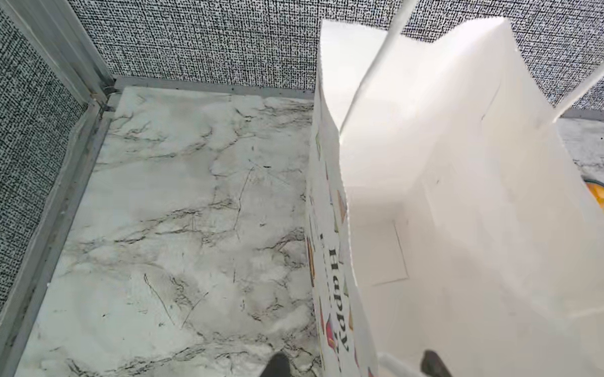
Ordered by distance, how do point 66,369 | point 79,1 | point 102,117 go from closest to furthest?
point 66,369 → point 79,1 → point 102,117

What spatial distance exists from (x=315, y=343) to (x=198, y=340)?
0.116 metres

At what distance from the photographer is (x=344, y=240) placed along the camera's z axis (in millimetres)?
112

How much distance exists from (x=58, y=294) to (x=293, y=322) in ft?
0.770

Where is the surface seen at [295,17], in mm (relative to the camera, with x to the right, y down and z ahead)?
(-5, -206, 433)

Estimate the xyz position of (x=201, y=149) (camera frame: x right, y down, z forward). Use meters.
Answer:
(-0.123, -0.047, 0.453)

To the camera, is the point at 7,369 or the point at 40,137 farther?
the point at 40,137

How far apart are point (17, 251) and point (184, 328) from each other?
0.230 m

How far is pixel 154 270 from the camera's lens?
388 mm

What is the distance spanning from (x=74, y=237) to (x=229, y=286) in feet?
0.575

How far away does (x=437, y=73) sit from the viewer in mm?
179

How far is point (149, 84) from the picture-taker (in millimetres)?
511

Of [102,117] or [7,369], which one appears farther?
[102,117]

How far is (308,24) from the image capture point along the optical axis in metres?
0.440

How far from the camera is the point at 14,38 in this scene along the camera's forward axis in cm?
42.5

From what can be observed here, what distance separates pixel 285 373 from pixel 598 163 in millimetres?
570

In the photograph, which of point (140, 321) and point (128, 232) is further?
point (128, 232)

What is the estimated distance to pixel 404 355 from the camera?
0.959 ft

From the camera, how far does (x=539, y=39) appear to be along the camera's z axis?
0.419 m

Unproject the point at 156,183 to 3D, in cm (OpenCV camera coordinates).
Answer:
(-16.8, -0.6, 43.2)

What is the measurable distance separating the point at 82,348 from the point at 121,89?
0.315m

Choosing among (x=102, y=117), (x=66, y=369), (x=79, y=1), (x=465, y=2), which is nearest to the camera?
(x=66, y=369)

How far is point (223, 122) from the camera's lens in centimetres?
47.2
